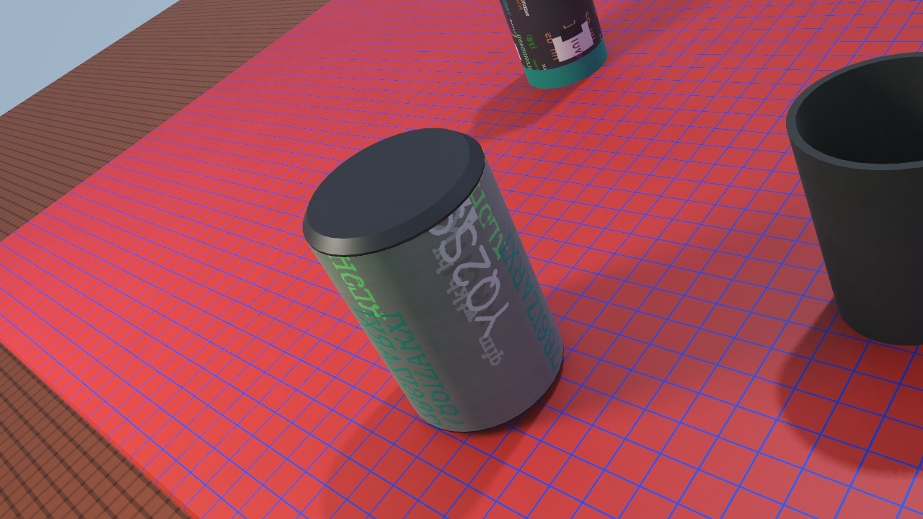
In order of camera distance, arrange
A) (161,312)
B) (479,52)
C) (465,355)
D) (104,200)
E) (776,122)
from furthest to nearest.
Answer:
(104,200), (479,52), (161,312), (776,122), (465,355)

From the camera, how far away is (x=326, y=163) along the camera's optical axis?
570 millimetres

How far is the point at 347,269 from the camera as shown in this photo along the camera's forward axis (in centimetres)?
26.6

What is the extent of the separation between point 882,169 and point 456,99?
38.2cm

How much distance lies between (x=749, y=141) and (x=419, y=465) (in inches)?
9.46

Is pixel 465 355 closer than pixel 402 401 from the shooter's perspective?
Yes

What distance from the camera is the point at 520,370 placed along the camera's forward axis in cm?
30.2

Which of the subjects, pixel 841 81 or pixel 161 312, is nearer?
pixel 841 81

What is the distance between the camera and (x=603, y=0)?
606 millimetres

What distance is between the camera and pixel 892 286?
256mm

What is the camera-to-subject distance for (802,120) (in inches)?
10.29

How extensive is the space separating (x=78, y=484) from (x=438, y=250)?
57.76 inches

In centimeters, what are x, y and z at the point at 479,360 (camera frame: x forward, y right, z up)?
(29.0, 0.7, -3.9)

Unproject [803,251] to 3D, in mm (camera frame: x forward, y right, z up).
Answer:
(328, 148, 3)

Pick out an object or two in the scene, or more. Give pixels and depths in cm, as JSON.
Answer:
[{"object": "can", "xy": [438, 277], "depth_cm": 26.5}]

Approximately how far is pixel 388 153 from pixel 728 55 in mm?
277

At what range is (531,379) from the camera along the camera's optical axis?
0.308 metres

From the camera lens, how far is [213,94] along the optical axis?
79.3 cm
